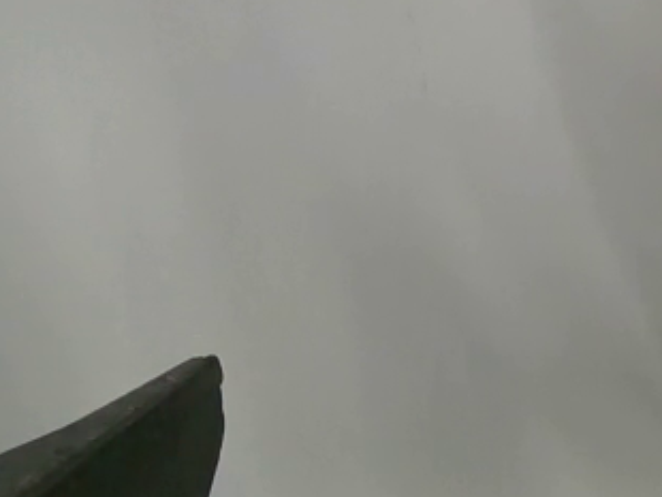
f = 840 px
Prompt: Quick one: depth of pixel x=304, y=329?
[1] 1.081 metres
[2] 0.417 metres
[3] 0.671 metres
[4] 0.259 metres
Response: [2]

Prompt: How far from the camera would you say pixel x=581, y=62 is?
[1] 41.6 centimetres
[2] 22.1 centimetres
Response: [1]

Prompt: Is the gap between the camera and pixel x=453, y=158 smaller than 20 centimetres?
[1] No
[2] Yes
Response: [1]

